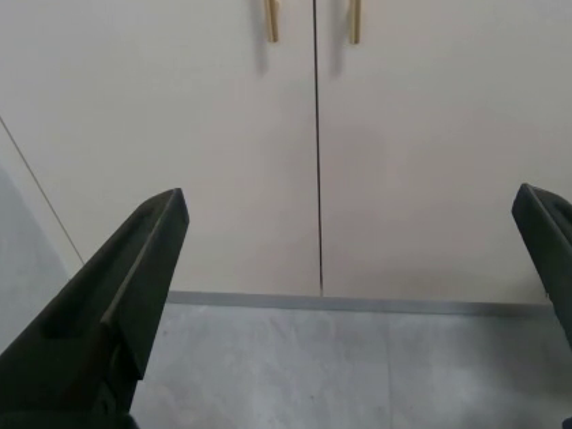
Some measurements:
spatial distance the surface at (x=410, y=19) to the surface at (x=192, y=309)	64 cm
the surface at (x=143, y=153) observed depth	57 cm
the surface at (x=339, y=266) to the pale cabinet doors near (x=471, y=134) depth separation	18 cm
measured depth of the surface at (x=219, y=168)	57 cm
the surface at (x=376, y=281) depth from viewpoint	70 cm
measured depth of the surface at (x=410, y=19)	43 cm
